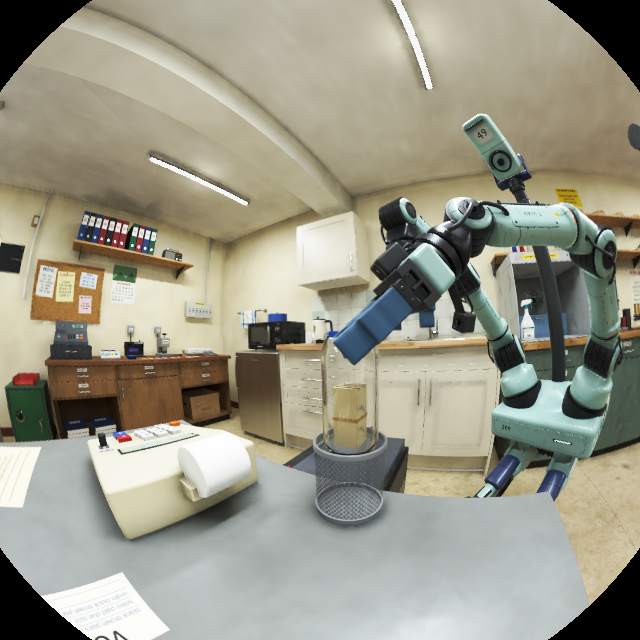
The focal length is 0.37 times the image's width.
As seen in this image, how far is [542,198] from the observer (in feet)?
4.193

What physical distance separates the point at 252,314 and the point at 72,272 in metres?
2.198

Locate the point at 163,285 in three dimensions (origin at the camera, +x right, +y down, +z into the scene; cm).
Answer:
(-190.3, -42.0, 242.7)

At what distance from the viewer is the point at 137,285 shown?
2121 mm

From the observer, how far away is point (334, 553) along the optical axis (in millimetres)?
147

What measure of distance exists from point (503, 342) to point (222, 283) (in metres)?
3.392

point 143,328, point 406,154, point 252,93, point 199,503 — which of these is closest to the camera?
point 199,503

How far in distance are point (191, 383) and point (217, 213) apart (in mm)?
1930

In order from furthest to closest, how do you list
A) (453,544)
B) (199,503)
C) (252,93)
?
(252,93) → (199,503) → (453,544)

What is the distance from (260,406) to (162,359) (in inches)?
40.20

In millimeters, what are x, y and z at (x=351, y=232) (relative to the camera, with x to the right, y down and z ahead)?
(269, -747, 1916)

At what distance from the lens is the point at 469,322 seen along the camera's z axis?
0.251m

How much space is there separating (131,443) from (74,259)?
2.644 metres

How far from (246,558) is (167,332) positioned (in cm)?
292.3

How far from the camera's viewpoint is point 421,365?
1346mm

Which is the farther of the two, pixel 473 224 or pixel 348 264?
pixel 348 264

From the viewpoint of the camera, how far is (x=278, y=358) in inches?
75.42

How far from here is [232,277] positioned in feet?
10.435

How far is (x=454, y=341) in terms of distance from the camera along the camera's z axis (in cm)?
121.1

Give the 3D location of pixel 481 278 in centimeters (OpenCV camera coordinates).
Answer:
(135.0, -34.7, 164.1)

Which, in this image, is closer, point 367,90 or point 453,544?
point 453,544

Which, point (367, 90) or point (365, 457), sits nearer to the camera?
point (365, 457)

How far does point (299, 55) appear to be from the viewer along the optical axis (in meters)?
0.692
